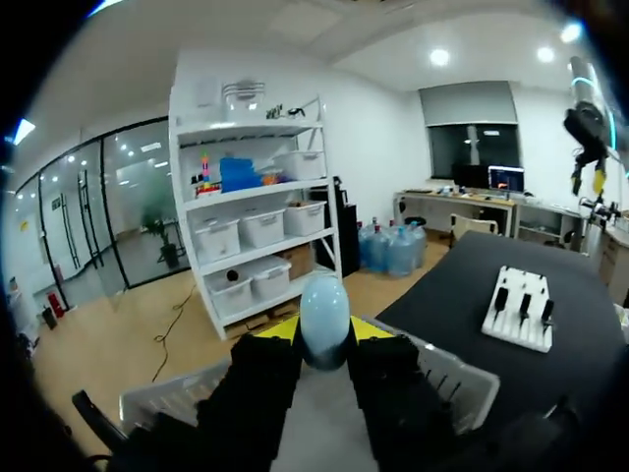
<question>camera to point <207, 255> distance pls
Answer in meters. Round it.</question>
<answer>1.17 meters.</answer>
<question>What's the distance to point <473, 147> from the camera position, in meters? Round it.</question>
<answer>2.31 meters.</answer>
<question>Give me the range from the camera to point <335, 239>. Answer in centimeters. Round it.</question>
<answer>176 centimeters.</answer>
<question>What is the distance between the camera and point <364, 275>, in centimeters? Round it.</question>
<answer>205 centimeters.</answer>
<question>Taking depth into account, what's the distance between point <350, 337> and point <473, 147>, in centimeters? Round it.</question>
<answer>348 centimeters.</answer>
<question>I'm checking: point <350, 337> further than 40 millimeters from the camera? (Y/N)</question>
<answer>Y.</answer>
